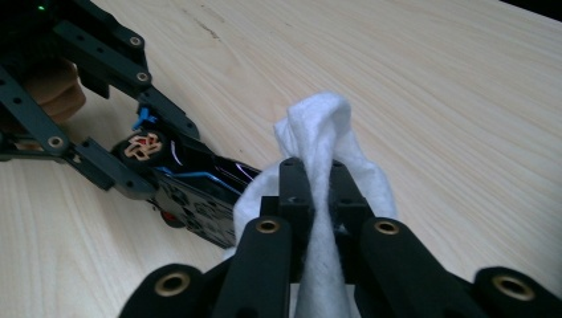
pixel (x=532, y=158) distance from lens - 0.209 metres
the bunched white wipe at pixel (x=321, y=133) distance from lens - 0.096 metres
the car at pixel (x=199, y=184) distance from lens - 0.130 metres
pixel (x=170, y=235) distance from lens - 0.177 metres
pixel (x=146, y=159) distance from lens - 0.136 metres
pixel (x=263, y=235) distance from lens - 0.065 metres
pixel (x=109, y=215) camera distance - 0.186 metres
